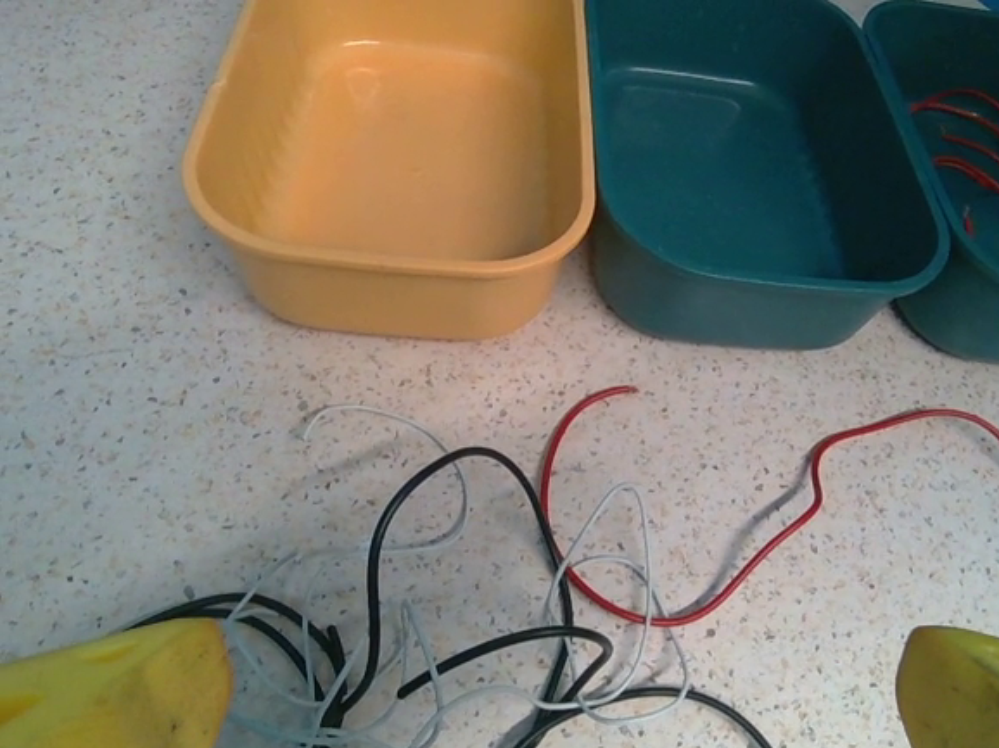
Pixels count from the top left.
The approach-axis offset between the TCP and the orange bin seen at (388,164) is 31.4 centimetres.
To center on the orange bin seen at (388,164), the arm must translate left.
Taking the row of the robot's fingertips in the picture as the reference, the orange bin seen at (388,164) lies above it.
